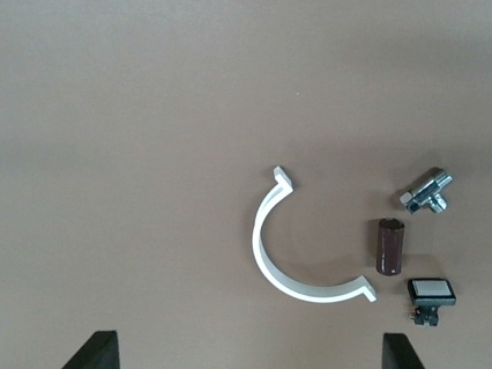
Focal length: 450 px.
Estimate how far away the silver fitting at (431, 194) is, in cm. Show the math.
True size ≈ 5.7 cm
Edge pixels: (411, 213), (451, 177)
Size in the image = √((451 − 411)² + (213 − 177)²) = 54 px
Distance = focal length × true size / size in the image = 450 × 5.7 / 54 = 47.5 cm
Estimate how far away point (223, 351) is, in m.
0.603
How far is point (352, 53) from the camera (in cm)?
45.7
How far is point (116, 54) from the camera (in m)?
0.466
